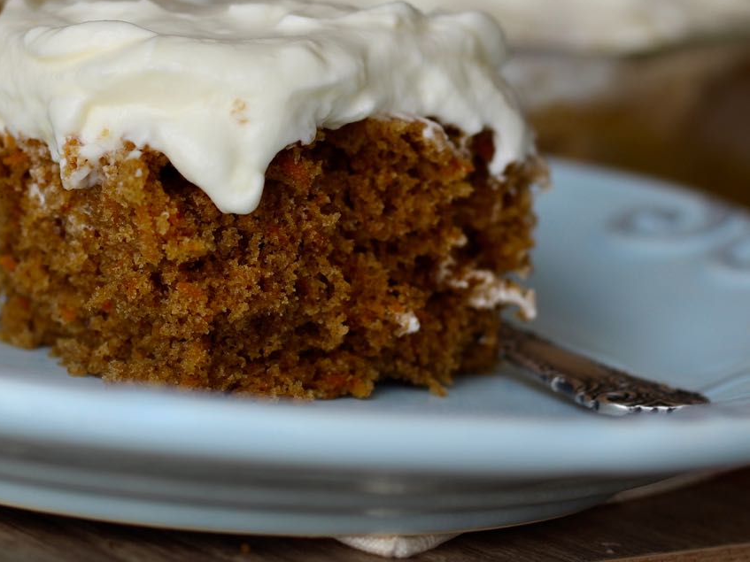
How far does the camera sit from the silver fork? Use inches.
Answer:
10.5 inches
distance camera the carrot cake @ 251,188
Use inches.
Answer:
9.5 inches
